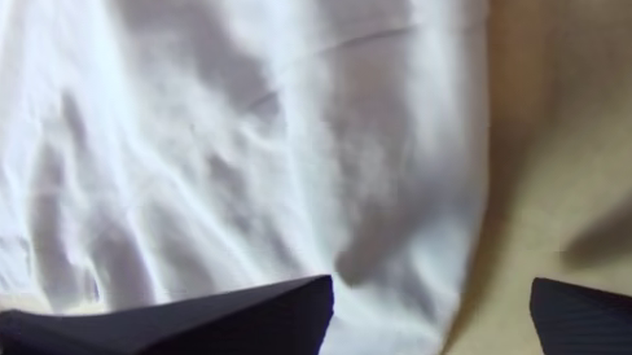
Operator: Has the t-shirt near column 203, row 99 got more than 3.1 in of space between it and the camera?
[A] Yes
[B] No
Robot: A
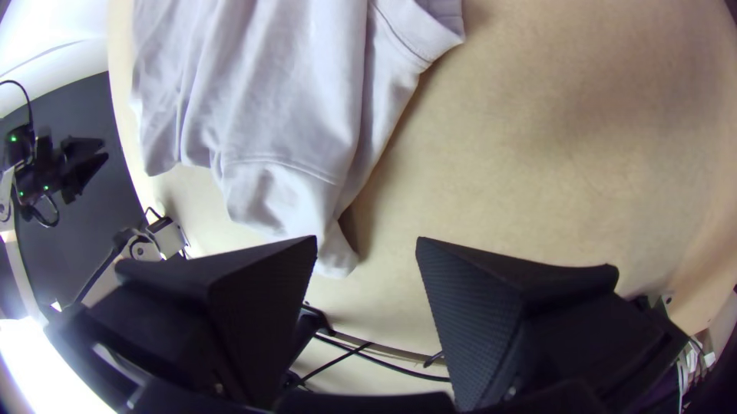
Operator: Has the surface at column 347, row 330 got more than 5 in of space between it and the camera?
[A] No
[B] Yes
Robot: B
